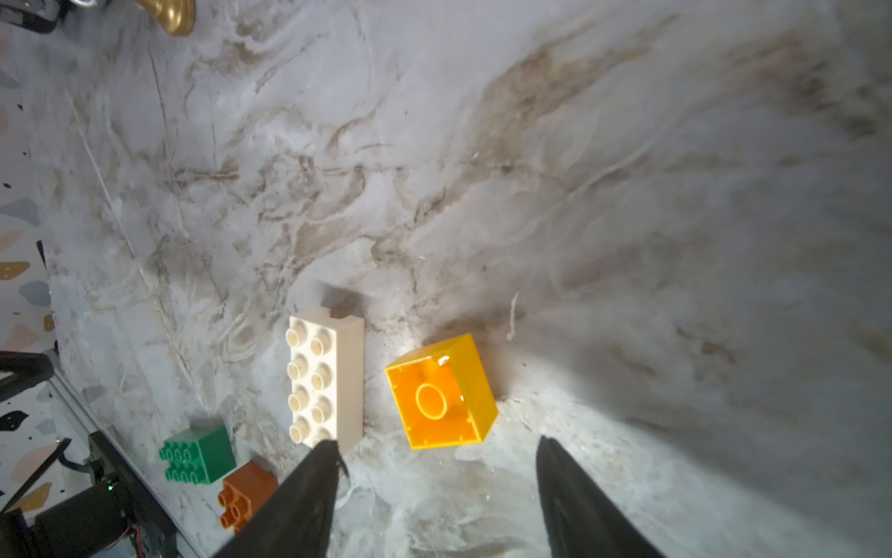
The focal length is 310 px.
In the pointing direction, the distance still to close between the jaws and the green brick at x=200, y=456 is 3 inches.
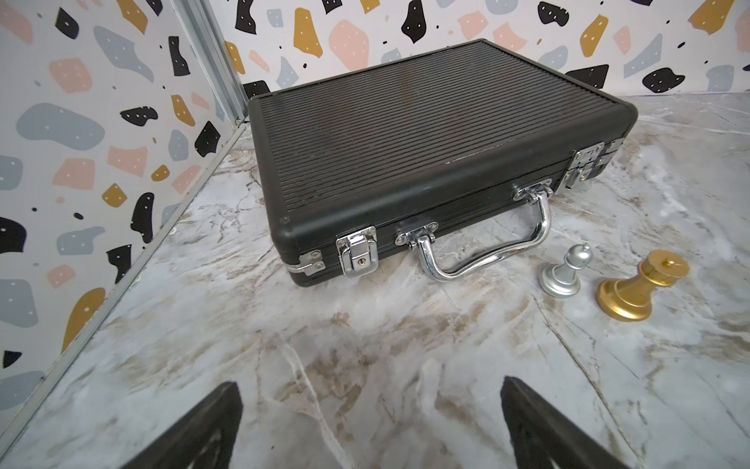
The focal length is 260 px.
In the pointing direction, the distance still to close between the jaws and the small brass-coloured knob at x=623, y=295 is 3 inches.
